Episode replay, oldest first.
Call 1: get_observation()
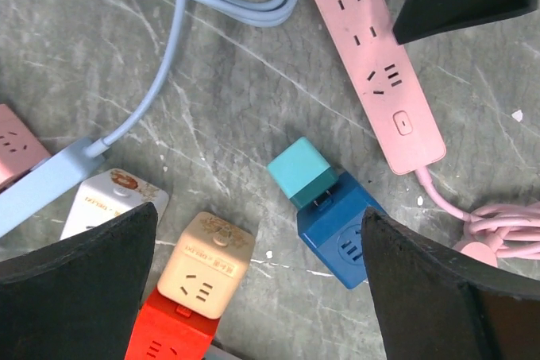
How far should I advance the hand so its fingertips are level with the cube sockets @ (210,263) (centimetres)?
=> 2.7 cm.
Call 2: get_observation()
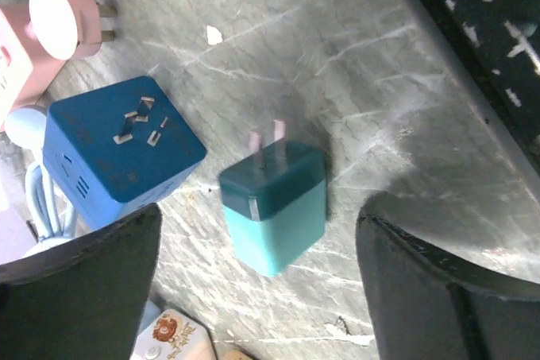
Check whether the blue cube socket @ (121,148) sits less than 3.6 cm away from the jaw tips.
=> No.
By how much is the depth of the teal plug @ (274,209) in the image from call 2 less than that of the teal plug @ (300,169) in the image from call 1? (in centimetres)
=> 13.4 cm.
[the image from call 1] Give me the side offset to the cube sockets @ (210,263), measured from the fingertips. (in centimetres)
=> Left 4.1 cm.
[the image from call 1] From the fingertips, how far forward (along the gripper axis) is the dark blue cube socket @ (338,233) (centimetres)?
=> 4.0 cm.
